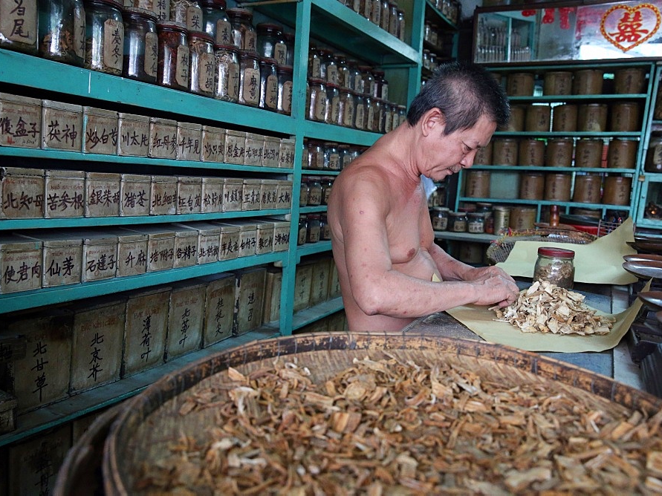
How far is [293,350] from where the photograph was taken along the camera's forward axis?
1.00 metres

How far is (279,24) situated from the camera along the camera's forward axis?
3121mm

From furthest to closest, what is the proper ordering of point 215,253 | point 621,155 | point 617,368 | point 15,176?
1. point 621,155
2. point 215,253
3. point 15,176
4. point 617,368

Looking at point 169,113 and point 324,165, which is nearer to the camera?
point 169,113

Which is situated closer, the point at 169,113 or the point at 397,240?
the point at 397,240

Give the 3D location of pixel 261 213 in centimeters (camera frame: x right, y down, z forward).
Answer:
(-35, -18, 272)

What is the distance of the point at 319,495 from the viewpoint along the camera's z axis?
0.64 metres

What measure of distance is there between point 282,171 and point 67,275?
134 cm

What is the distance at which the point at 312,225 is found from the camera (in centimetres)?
331

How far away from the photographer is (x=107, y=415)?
711 millimetres

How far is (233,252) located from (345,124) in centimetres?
127

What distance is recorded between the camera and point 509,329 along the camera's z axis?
5.01 ft

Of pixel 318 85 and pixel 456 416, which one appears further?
pixel 318 85

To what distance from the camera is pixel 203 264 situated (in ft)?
7.73

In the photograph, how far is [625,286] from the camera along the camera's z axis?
89.5 inches

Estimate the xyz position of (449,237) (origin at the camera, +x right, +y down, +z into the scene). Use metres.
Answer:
(1.10, -0.10, 5.01)

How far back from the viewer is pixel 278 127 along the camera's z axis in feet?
8.88

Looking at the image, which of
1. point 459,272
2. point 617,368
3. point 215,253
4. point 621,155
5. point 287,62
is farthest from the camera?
point 621,155

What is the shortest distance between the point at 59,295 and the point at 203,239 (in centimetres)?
72

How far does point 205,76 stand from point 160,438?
174 centimetres

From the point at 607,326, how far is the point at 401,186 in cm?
75

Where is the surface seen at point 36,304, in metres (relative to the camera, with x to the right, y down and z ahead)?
(-0.90, 0.17, 1.65)

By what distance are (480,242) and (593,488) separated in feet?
15.6
